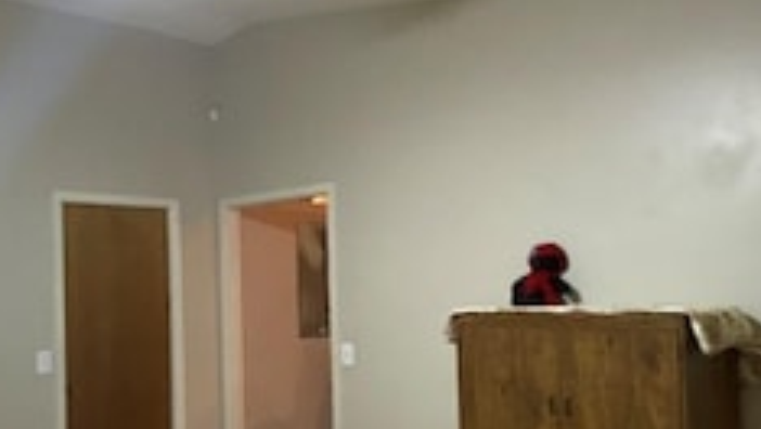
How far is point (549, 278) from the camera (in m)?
3.59
